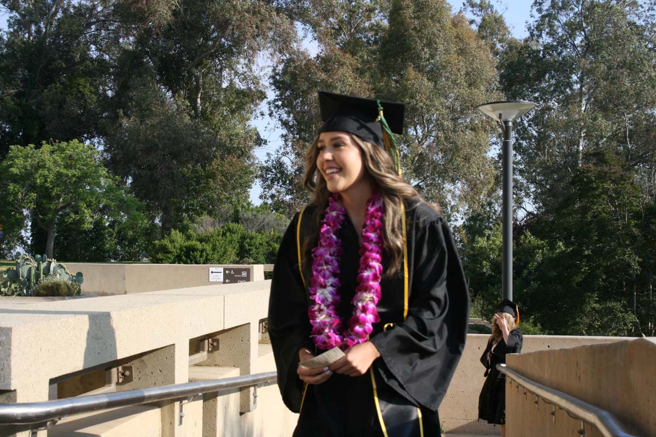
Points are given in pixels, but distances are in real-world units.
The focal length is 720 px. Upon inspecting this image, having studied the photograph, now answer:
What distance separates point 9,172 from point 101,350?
81.5ft

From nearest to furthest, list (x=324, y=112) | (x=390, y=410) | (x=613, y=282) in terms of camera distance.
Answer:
(x=390, y=410) < (x=324, y=112) < (x=613, y=282)

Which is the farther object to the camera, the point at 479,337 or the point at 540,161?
the point at 540,161

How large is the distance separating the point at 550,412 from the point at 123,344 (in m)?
2.40

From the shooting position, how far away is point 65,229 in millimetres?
30578

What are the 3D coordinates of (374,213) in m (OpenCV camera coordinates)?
(0.17, -0.02, 2.67)

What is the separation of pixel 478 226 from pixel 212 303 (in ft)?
98.0

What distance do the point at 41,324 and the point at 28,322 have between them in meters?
0.05

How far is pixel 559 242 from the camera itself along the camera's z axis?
2066cm

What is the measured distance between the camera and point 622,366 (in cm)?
231

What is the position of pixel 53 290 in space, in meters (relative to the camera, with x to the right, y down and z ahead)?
(-4.79, 1.26, 12.55)

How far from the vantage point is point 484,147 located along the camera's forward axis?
2984cm

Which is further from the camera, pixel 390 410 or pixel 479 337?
pixel 479 337

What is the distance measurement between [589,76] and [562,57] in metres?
2.10

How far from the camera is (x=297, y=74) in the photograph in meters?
30.3

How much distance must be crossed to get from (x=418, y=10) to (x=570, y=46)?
8822 millimetres

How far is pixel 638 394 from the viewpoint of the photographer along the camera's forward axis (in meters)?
2.15

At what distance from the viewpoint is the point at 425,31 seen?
30781 millimetres

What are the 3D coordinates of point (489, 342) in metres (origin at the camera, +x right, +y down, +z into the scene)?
(1.92, 1.47, 8.57)

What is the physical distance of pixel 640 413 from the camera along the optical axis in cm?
214

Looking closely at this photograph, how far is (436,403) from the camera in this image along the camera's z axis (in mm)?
2486

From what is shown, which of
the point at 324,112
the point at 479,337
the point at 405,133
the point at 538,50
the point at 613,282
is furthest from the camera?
the point at 538,50

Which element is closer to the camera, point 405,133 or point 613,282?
point 613,282
